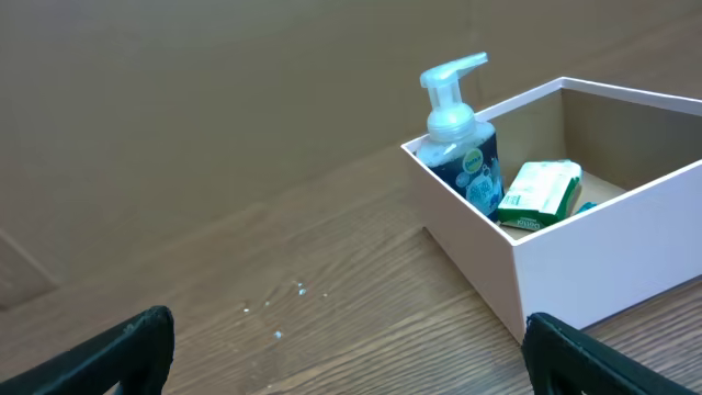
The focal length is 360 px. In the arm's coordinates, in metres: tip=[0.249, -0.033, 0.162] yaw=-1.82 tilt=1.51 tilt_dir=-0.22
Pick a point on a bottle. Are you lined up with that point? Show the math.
Bottle: pixel (456, 153)
Where the gripper would land if it went straight down: below the image
Offset right in the image ≈ 0.073 m
Offset up in the image ≈ 0.230 m
Image right, in the arm's axes = (cos(yaw), sin(yaw)) = (cos(-1.82), sin(-1.82)) = (-0.247, -0.969)
Image up, in the arm's axes = (-sin(yaw), cos(yaw)) = (0.969, -0.247)
Move = offset right · image right + offset up · image up = 0.073 · (-0.247, -0.969) + 0.230 · (0.969, -0.247) = (0.205, -0.128) m
New position = tip + move = (0.249, -0.033) + (0.205, -0.128) = (0.454, -0.161) m
Length of the move = √(0.205² + (-0.128)²) = 0.242 m
Lined up (within 0.02 m)? 0.242 ≥ 0.02, so no
